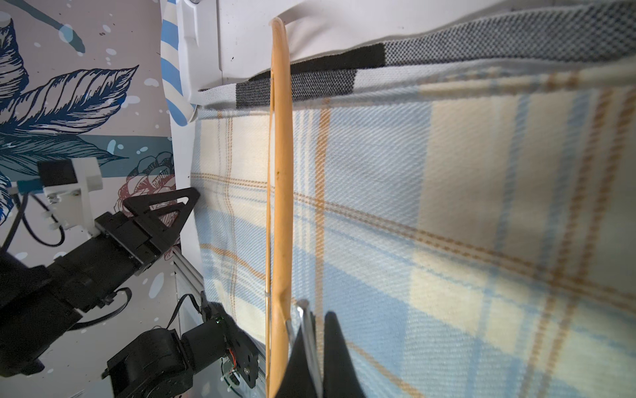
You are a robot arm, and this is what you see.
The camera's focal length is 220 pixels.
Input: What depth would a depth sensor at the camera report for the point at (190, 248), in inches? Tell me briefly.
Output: 20.0 inches, roughly.
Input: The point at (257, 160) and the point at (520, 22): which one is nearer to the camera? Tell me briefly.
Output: The point at (520, 22) sits closer.
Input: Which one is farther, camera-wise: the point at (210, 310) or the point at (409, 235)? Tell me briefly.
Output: The point at (210, 310) is further away.
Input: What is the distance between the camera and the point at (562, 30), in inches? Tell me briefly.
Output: Around 3.3 inches.
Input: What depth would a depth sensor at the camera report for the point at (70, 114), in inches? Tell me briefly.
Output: Its depth is about 17.1 inches.
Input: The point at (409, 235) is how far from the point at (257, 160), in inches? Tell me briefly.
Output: Best guess: 6.4 inches.
